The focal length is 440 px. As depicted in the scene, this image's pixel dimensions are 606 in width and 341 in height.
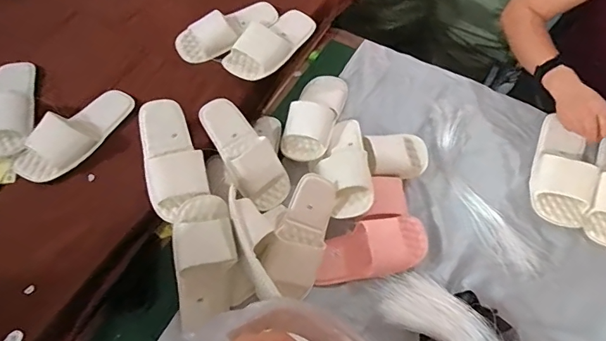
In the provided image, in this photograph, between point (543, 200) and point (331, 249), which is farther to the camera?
point (543, 200)

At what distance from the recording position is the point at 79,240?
2.341 ft

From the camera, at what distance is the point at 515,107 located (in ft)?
3.248

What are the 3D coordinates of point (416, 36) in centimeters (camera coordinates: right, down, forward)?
(53.4, -63.0, 204.6)

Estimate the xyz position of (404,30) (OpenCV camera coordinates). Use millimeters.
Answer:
(472, -655, 2032)

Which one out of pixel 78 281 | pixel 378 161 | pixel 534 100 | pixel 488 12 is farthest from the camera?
pixel 488 12

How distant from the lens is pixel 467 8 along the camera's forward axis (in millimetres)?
1653

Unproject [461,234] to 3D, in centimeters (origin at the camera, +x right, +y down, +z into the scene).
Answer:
(30.3, 12.3, 83.9)

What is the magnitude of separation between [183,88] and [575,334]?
85.0cm

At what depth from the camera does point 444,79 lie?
3.305 feet

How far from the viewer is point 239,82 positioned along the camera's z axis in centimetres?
89.2

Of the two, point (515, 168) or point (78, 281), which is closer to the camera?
point (78, 281)

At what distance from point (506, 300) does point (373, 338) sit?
0.807 ft

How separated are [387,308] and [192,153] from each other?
1.412ft

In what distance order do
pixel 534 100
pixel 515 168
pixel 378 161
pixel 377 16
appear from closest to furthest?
pixel 378 161 → pixel 515 168 → pixel 534 100 → pixel 377 16

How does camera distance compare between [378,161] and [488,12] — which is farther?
[488,12]

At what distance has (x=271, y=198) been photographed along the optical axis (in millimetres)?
841

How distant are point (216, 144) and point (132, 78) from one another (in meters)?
0.250

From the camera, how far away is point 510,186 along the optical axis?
2.951ft

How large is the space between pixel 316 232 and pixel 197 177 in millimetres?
231

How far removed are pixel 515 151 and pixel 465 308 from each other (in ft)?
1.315

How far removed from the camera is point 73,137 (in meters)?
0.820

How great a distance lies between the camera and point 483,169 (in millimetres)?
921
